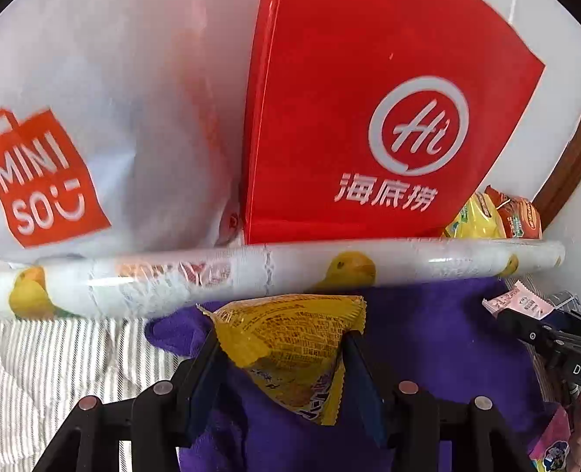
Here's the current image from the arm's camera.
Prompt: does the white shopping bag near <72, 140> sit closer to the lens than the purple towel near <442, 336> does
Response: Yep.

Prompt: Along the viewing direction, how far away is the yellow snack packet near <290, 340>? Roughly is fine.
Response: The camera is 0.08 meters from the yellow snack packet near <290, 340>.

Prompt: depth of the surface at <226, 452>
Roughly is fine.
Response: About 0.12 meters from the camera.

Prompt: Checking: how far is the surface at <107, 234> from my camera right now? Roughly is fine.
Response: That's 0.14 meters.

